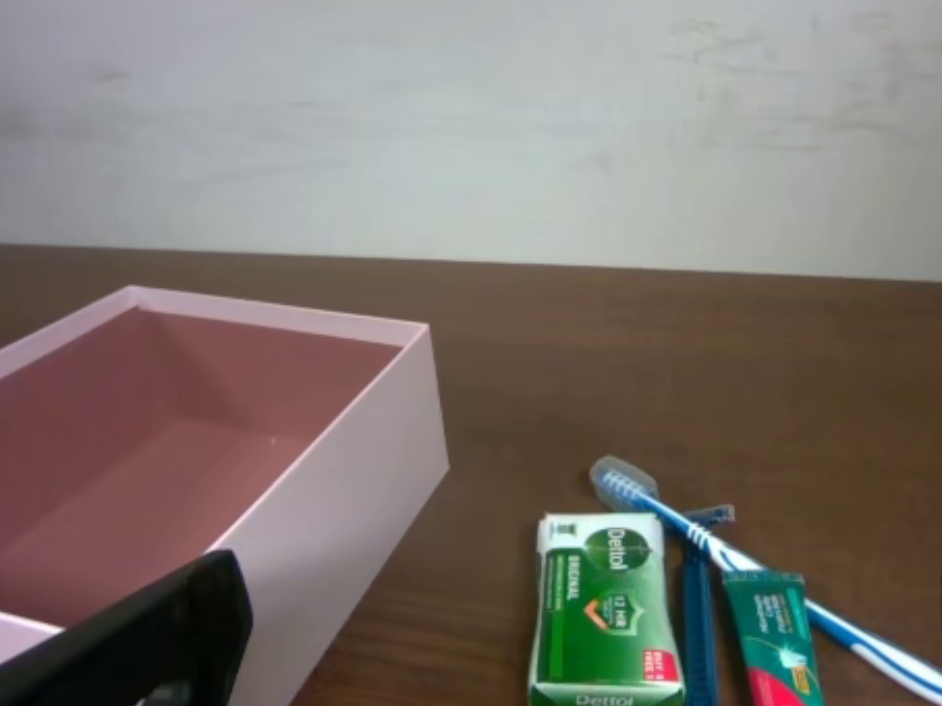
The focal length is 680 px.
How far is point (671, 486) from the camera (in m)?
0.367
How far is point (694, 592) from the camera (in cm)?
28.4
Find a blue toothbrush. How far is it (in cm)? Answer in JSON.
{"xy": [625, 486], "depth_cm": 33.4}
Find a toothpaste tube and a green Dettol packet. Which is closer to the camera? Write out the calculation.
Toothpaste tube: pixel (764, 592), depth ≈ 28.0 cm
Green Dettol packet: pixel (606, 671), depth ≈ 23.6 cm
Comparison: 23.6 < 28.0
Answer: green Dettol packet
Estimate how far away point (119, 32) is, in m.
0.590
